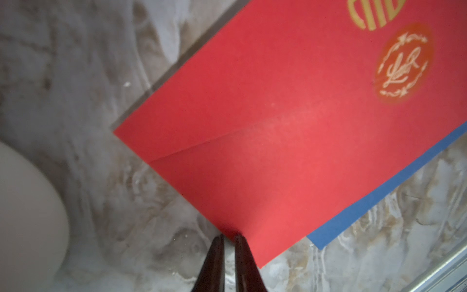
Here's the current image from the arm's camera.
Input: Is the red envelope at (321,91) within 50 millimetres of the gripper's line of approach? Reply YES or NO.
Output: NO
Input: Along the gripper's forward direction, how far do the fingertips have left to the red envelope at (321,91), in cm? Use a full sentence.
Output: Ignoring sideways offset, the red envelope at (321,91) is ahead of the fingertips along the tool axis by 1.5 centimetres.
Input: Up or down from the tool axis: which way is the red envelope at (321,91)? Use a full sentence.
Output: In the tool frame, the vertical direction toward the red envelope at (321,91) is up.
